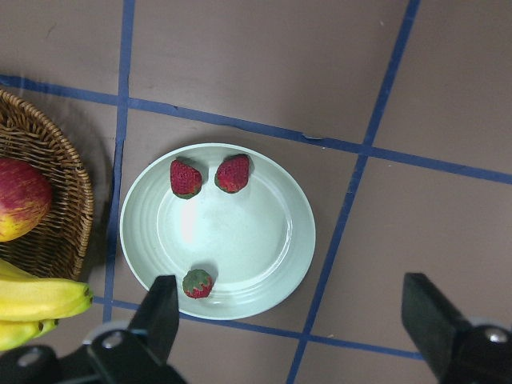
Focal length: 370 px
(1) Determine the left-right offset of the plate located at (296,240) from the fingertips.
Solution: About 1.9 cm to the right.
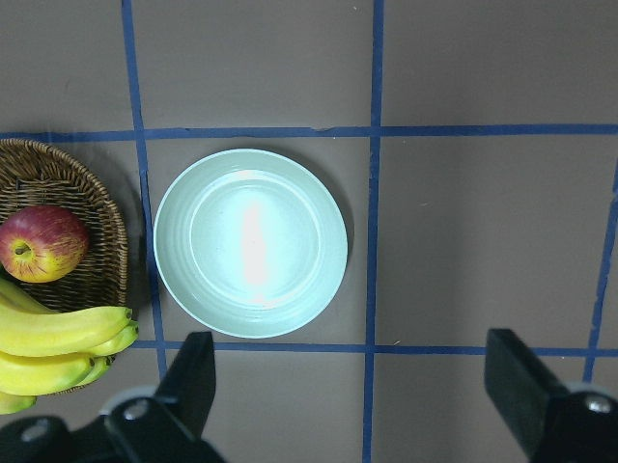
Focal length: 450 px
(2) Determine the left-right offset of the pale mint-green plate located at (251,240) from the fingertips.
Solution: About 8.6 cm to the left.
